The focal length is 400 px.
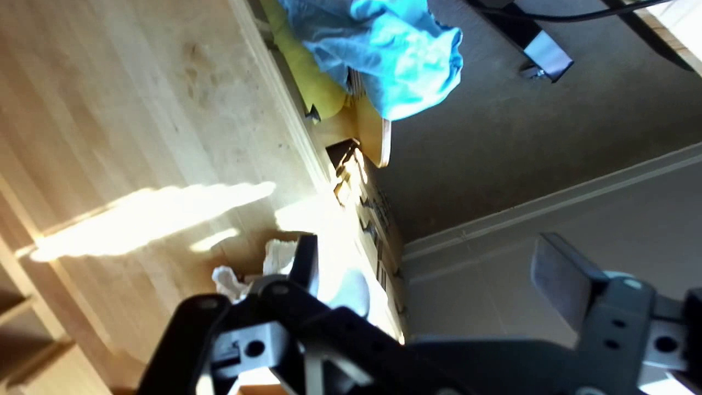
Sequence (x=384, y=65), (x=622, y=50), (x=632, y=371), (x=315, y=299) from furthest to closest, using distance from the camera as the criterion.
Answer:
(x=622, y=50)
(x=384, y=65)
(x=315, y=299)
(x=632, y=371)

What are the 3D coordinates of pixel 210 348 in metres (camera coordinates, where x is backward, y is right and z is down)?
(-0.092, -0.033, 0.034)

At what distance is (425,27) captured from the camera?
0.518m

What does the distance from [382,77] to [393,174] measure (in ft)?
3.168

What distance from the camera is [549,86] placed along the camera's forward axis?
1.321 m

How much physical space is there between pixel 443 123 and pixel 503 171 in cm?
27.6

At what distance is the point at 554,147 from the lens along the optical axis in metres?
1.382

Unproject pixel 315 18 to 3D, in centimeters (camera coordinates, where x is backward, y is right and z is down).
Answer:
(-56.1, -5.4, -25.4)

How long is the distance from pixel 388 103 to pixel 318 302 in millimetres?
435

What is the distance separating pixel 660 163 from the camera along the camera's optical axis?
130.3cm

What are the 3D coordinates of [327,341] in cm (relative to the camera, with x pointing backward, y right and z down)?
(-8.7, -0.6, 3.1)

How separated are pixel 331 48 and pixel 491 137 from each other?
992 mm

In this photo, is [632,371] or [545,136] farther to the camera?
[545,136]

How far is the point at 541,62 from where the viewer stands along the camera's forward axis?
1250 mm

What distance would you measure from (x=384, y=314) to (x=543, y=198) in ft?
3.167

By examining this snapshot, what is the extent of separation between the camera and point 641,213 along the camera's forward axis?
1119mm

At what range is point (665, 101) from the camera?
1.309m

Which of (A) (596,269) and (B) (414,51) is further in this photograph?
(B) (414,51)

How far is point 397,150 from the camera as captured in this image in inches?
56.36

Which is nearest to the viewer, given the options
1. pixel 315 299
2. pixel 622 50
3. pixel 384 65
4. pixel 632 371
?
pixel 632 371

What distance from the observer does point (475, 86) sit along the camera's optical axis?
134.0cm

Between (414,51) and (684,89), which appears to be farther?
(684,89)

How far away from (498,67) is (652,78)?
1.598 feet
